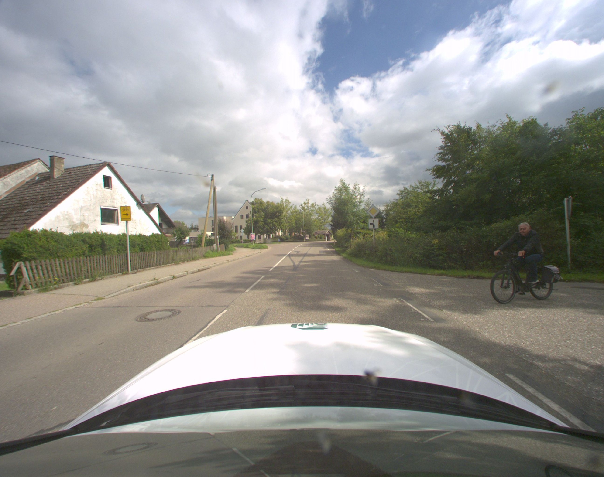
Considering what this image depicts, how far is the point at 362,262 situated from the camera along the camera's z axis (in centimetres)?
1286

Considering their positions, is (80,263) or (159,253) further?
(159,253)

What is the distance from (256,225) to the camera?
53.8 meters

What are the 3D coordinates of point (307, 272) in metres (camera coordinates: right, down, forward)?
(0.03, 1.54, 10.01)

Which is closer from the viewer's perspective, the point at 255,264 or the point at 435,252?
the point at 435,252

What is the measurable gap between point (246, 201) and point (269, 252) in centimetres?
5424

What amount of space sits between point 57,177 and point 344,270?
2107 cm

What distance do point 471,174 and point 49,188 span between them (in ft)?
85.5

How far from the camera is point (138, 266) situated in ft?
34.2

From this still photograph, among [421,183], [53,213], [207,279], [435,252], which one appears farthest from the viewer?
[421,183]

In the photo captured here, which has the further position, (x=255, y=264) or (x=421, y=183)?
(x=421, y=183)

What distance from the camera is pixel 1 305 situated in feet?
17.1

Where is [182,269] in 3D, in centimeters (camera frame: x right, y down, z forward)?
(-586, 151, 1068)

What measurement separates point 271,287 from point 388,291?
3502 mm

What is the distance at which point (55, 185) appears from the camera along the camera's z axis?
15215 mm

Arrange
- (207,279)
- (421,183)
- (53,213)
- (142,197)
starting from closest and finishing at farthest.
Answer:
(207,279) → (53,213) → (142,197) → (421,183)

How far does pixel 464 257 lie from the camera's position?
31.7ft

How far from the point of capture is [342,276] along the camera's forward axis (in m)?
8.81

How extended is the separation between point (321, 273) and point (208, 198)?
1779 cm

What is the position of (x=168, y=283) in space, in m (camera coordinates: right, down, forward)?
(-4.88, 1.61, 8.01)

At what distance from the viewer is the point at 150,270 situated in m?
10.8

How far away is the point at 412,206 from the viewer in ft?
73.7

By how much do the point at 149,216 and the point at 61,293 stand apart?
45.5 feet
